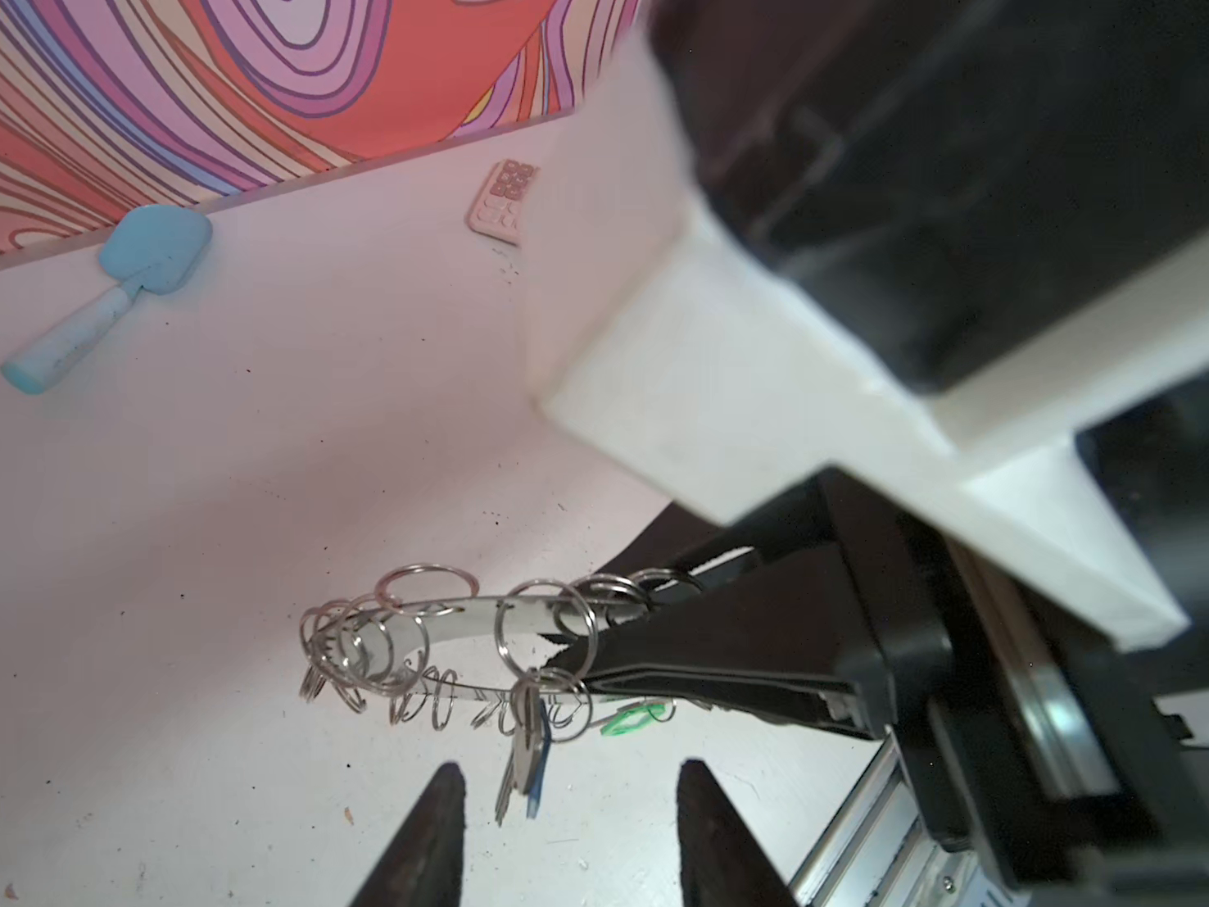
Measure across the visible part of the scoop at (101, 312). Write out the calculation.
Actual size ≈ 19.5 cm
Opposite edges: (34, 394), (187, 210)
Apparent size = √((187 - 34)² + (394 - 210)²) = 239 px
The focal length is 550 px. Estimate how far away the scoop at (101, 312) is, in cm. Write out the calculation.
Depth = focal length · actual size / apparent size = 550 · 19.5 / 239 = 44.9 cm
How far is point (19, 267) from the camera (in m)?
0.448
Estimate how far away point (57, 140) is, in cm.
44.3
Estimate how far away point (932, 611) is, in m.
0.082
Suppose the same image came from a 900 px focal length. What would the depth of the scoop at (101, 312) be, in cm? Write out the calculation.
Depth = focal length · actual size / apparent size = 900 · 19.5 / 239 = 73.4 cm
